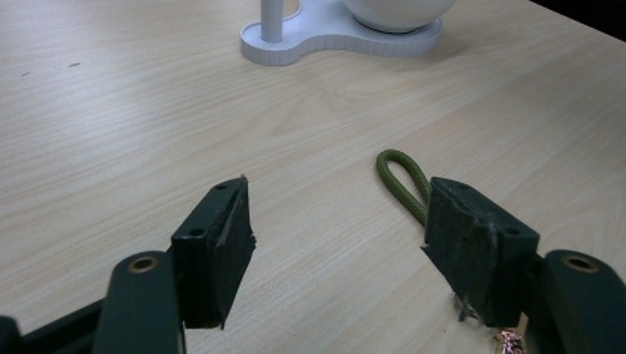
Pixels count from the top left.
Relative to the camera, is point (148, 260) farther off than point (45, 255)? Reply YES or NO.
NO
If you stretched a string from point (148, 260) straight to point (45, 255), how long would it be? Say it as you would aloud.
thirteen centimetres
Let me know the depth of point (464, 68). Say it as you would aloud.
thirty-three centimetres
